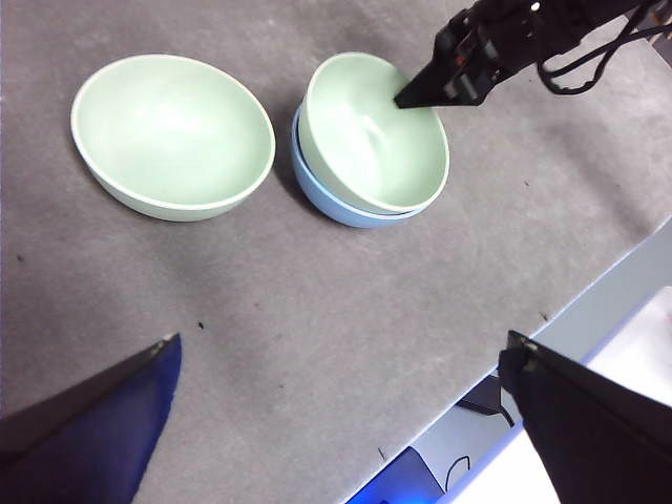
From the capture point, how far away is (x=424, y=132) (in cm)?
43.0

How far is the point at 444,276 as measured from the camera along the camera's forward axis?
0.444 m

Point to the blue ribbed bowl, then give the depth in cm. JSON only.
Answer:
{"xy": [316, 182], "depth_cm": 36.7}

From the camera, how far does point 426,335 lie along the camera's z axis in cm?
40.8

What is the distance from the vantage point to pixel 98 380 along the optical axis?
0.276 feet

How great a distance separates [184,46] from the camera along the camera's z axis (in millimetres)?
452

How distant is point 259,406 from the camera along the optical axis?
0.332 m

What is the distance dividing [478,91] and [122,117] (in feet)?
0.913

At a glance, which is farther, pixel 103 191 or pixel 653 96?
pixel 653 96

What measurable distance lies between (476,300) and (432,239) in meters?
0.070

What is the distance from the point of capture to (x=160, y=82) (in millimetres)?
374

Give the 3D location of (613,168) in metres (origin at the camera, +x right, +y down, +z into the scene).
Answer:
(0.354, -0.111, 0.630)

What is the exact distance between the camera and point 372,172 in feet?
1.464

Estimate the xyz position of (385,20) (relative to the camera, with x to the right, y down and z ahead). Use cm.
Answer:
(5.1, -28.5, 58.8)

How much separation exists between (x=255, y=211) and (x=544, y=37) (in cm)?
25.8

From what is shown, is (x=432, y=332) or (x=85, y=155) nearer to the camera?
(x=85, y=155)

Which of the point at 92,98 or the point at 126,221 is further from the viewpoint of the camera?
the point at 126,221

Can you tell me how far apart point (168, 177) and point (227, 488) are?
232 mm

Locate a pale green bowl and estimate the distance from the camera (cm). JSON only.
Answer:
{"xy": [373, 130], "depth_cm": 45.1}
